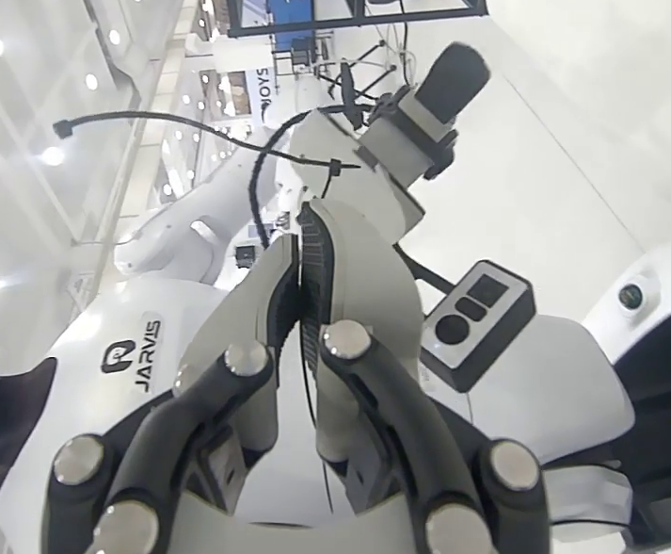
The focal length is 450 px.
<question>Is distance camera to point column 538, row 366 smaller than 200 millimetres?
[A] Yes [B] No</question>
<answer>[B] No</answer>
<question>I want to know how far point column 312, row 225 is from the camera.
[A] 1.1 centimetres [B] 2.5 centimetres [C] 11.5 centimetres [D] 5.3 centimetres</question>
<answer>[C] 11.5 centimetres</answer>
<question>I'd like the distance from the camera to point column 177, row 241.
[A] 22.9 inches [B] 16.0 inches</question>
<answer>[A] 22.9 inches</answer>
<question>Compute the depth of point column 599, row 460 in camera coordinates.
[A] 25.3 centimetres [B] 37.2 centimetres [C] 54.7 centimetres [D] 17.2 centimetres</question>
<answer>[C] 54.7 centimetres</answer>
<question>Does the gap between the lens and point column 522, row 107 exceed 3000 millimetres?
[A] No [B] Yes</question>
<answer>[A] No</answer>
